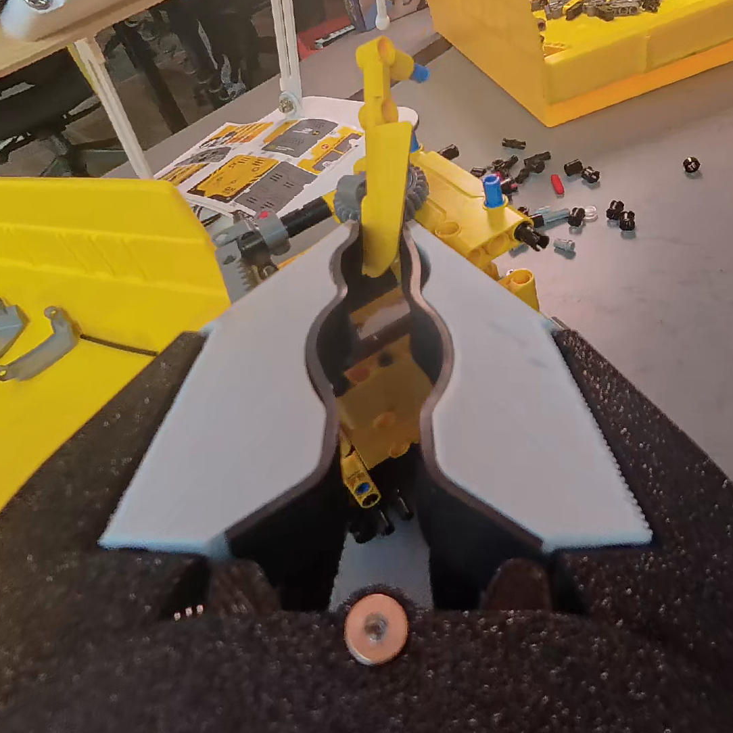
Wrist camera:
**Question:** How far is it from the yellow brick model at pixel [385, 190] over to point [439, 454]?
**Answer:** Approximately 79 mm.

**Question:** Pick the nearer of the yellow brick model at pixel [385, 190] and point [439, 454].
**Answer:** Point [439, 454] is closer to the camera.

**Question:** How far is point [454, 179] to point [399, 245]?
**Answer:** Approximately 43 mm.

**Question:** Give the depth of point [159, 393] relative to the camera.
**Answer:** It's about 86 mm away.

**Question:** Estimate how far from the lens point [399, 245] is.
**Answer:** Depth: 132 mm.

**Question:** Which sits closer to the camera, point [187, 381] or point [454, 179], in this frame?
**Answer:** That's point [187, 381].

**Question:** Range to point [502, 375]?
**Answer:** Approximately 88 mm.

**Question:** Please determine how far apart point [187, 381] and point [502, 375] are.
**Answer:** Straight line: 50 mm.

